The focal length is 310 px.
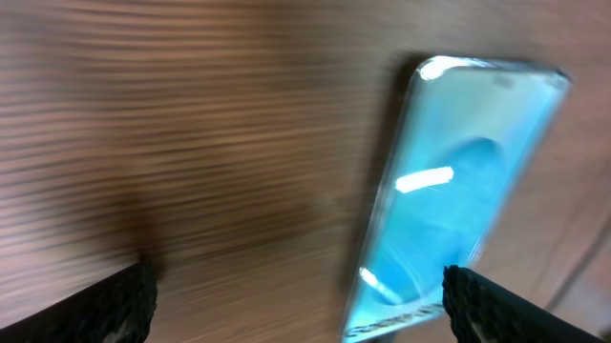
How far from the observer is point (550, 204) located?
0.607 ft

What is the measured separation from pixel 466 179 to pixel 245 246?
0.300 ft

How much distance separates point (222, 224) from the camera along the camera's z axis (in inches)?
3.88

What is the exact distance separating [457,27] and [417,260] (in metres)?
0.100

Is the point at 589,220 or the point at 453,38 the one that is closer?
the point at 453,38

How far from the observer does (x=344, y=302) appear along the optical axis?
151 mm

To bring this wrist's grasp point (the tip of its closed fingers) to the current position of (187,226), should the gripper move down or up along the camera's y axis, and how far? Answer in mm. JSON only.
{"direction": "up", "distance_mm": 17}

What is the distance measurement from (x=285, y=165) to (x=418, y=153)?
48 mm

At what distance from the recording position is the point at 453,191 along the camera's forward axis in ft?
0.418

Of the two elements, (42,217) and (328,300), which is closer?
(42,217)

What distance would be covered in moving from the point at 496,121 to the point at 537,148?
0.053 meters

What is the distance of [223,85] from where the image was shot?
0.077m

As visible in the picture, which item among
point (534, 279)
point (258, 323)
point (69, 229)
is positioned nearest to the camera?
point (69, 229)

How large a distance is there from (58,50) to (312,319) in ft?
0.455

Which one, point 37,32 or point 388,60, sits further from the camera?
point 388,60

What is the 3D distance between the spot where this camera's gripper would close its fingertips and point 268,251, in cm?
2.2

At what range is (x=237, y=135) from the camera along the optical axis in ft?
0.280

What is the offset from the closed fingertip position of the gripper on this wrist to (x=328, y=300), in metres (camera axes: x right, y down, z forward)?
(0.012, 0.026, 0.049)

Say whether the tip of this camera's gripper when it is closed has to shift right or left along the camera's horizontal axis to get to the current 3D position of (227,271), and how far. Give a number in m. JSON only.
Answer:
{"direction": "left", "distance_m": 0.027}

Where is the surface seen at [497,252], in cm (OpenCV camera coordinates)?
(11.9, 4.9, 19.0)

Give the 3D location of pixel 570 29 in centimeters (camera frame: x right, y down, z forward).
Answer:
(9.9, -5.4, 11.4)

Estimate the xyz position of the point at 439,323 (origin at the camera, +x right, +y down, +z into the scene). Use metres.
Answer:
(0.092, 0.105, 0.212)

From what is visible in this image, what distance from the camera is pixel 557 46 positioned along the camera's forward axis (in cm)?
11.6

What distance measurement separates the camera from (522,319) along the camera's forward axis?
65mm

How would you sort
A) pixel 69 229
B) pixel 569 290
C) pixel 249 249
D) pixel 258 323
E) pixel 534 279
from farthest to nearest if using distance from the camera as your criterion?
1. pixel 569 290
2. pixel 534 279
3. pixel 258 323
4. pixel 249 249
5. pixel 69 229

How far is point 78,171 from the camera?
0.244 feet

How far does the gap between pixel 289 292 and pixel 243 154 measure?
0.231 ft
